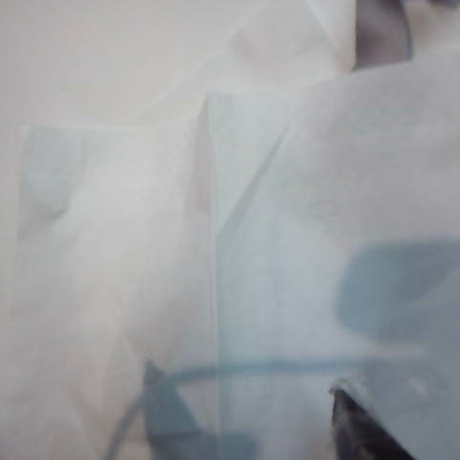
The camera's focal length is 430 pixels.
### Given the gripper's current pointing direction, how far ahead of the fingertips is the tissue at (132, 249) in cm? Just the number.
8.0

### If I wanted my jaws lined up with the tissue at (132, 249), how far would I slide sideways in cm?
2.1 to the left

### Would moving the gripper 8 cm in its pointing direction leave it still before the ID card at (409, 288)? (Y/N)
N.

